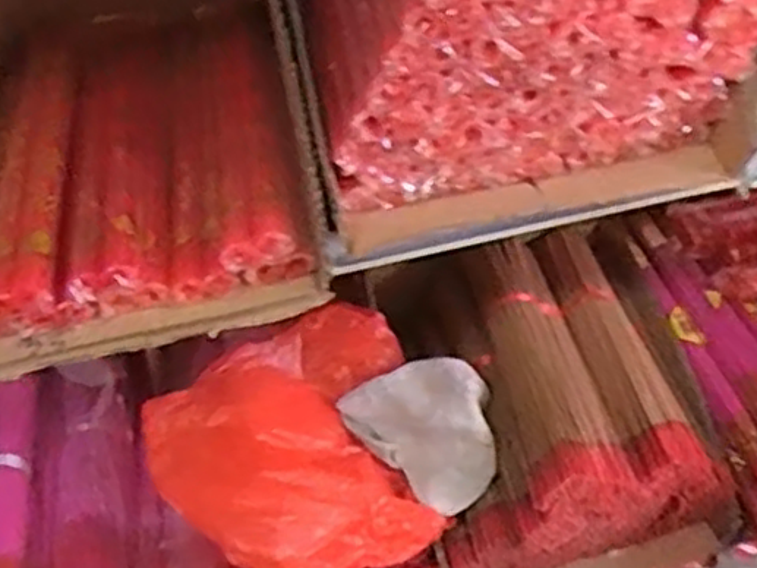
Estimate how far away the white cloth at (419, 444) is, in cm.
95.7
